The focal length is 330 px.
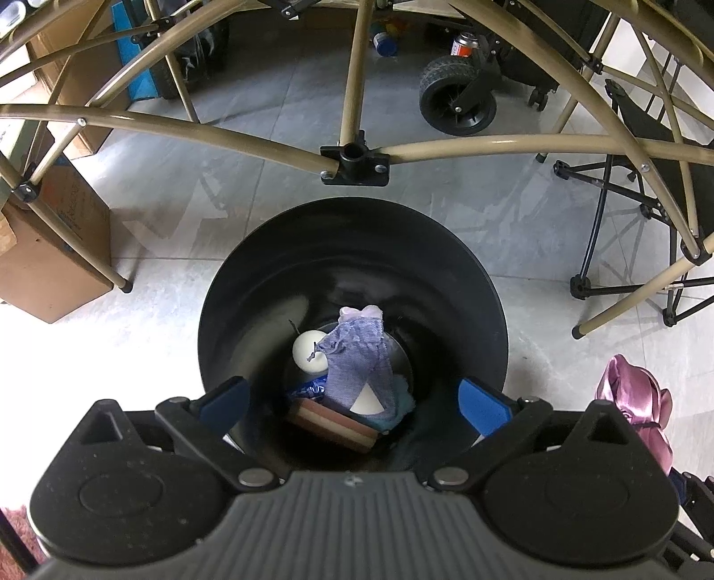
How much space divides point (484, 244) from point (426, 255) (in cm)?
33.6

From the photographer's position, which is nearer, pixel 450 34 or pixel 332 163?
pixel 332 163

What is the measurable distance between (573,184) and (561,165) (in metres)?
0.055

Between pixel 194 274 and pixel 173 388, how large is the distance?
0.652ft

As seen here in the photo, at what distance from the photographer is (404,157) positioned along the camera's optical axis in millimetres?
218

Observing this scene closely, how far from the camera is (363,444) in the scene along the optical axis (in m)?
0.371

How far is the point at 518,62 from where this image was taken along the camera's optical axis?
1.967 feet

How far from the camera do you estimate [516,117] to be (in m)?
0.719

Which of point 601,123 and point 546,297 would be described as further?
point 546,297

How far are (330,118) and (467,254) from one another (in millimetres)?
592

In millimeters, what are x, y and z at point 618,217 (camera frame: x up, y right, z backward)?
(200, 653, -620)

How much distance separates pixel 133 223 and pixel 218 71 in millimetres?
390

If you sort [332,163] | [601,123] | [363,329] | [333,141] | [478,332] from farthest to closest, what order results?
[333,141] → [363,329] → [478,332] → [332,163] → [601,123]

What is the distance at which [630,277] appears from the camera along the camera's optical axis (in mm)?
561

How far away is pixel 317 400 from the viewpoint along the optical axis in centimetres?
42.1

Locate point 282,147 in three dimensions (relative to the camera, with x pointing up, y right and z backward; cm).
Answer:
(10.2, -4.9, -20.6)

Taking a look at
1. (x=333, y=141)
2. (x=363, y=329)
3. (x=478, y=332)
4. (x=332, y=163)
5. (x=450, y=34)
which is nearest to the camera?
(x=332, y=163)

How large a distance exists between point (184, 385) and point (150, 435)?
17.70 inches

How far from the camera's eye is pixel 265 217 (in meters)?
0.575

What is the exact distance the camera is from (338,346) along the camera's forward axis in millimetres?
397

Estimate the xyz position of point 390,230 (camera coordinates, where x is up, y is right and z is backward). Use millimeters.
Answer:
(58, 30, -282)

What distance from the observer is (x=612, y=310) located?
15.88 inches

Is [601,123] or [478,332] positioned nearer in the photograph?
[601,123]
